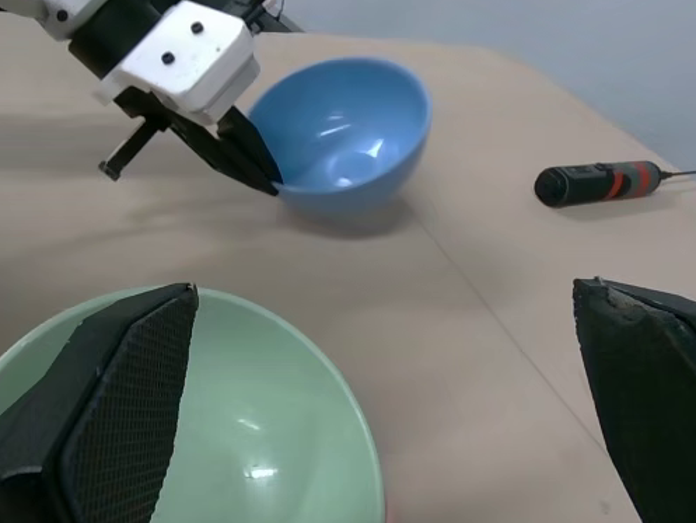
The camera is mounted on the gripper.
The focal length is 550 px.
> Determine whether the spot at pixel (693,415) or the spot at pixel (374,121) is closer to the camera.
The spot at pixel (693,415).
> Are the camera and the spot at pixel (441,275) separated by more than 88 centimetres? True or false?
False.
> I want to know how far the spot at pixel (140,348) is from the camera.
7.6 centimetres.
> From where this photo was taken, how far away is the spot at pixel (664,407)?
7.4 centimetres.
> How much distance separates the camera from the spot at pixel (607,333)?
9.0 centimetres.
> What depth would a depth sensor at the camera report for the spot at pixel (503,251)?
43.7 centimetres.
